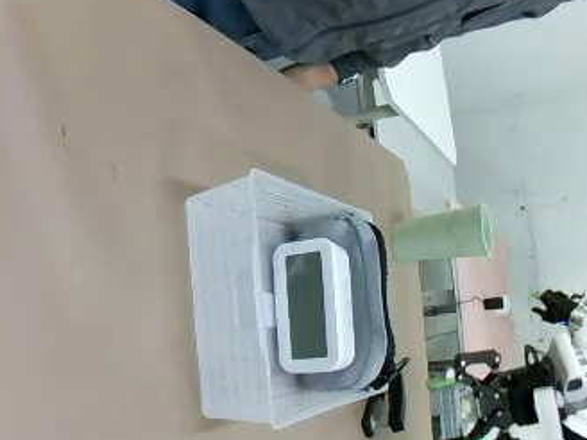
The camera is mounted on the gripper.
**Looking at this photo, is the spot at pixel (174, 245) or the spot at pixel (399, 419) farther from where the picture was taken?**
the spot at pixel (399, 419)

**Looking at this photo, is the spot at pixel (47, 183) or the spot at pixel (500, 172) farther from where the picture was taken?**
the spot at pixel (500, 172)

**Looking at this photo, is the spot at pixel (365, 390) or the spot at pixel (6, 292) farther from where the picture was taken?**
the spot at pixel (365, 390)

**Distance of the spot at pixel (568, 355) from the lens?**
765 mm

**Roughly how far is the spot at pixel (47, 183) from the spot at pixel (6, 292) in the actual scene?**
85 mm

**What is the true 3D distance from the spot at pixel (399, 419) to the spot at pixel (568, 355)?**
280 mm

